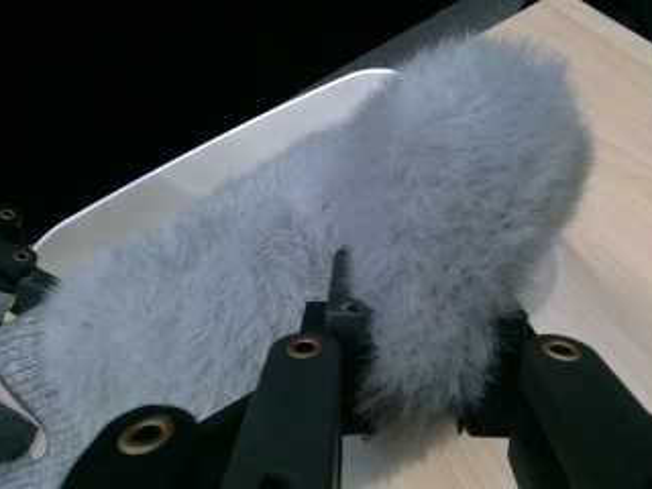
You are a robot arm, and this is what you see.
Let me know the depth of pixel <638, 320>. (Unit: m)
0.260 meters

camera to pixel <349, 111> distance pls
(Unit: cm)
30.9 centimeters

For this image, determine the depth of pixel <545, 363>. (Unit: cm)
6.6 centimeters

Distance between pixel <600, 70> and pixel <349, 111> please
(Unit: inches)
9.2 inches

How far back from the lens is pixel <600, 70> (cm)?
36.2 centimeters

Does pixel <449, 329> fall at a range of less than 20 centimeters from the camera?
Yes

